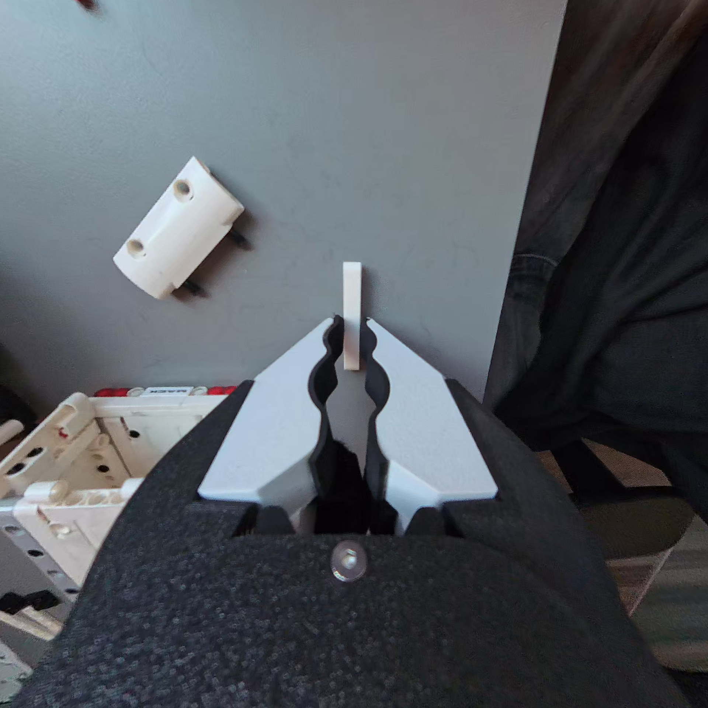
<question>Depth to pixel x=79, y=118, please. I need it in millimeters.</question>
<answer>114 millimeters.</answer>
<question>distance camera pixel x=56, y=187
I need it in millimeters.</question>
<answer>122 millimeters.</answer>
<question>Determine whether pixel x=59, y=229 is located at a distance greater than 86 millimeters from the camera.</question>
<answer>Yes.</answer>
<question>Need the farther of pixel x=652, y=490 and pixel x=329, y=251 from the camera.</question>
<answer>Pixel x=652, y=490.</answer>
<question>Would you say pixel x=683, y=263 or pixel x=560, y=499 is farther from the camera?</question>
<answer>Pixel x=683, y=263.</answer>
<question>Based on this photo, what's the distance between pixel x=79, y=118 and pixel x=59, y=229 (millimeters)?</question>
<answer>45 millimeters.</answer>
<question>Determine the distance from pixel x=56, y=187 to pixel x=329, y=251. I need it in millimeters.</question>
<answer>114 millimeters.</answer>
